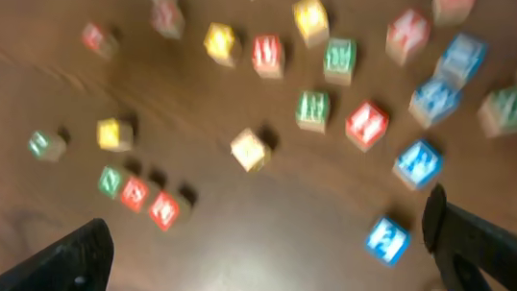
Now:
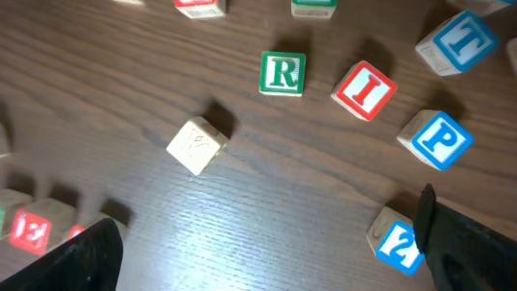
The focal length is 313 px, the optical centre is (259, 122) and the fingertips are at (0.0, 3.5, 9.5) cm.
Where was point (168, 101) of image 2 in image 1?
[236, 123]
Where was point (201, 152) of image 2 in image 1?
[254, 153]
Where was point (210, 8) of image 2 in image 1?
[274, 71]
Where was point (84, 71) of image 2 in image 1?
[189, 101]
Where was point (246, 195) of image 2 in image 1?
[280, 193]
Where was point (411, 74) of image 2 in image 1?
[404, 123]
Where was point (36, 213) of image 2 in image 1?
[141, 183]
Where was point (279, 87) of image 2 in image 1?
[308, 117]
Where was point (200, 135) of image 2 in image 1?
[253, 142]
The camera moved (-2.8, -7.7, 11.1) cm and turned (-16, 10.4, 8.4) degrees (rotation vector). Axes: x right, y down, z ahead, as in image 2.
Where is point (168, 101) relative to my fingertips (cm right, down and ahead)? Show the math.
In image 1: (236, 123)
Lens distortion: small
With the camera's turn undone = (236, 123) rotated by (16, -10.4, -8.4) degrees = (169, 40)
Parallax in y = 40 - 101 = -61 px
Pixels from centre = 40 - 122 = -82 px
Depth = (focal length · move down - pixels from centre · move ahead) / parallax = (313 · (-7.7) - (-82) · 11.1) / (-61) = (-2410.1 - (-910.2)) / (-61) = -1499.9 / (-61) = 24.6 cm
Right of the camera = (x - centre x) · depth / focal length = (168 - 259) · 24.6 / 313 = -7.2 cm
Down from the camera = (y - centre y) · depth / focal length = (101 - 122) · 24.6 / 313 = -1.7 cm
Offset = (right, down, depth) - fingertips = (-7.2, -1.7, 24.6) - (0.0, 3.5, 9.5) = (-7.2, -5.2, 15.1) cm
Is that point where the fingertips would close? no
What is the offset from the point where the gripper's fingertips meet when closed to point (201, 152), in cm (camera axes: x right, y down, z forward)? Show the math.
In image 1: (254, 153)
Lens distortion: small
With the camera's turn undone = (254, 153) rotated by (16, -10.4, -8.4) degrees = (194, 69)
Parallax in y = 69 - 152 = -83 px
Pixels from centre = 69 - 122 = -53 px
Depth = (focal length · move down - pixels from centre · move ahead) / parallax = (313 · (-7.7) - (-53) · 11.1) / (-83) = (-2410.1 - (-588.3)) / (-83) = -1821.8 / (-83) = 21.9 cm
Right of the camera = (x - centre x) · depth / focal length = (201 - 259) · 21.9 / 313 = -4.1 cm
Down from the camera = (y - centre y) · depth / focal length = (152 - 122) · 21.9 / 313 = 2.1 cm
Offset = (right, down, depth) - fingertips = (-4.1, 2.1, 21.9) - (0.0, 3.5, 9.5) = (-4.1, -1.4, 12.4) cm
Is that point where the fingertips would close? no
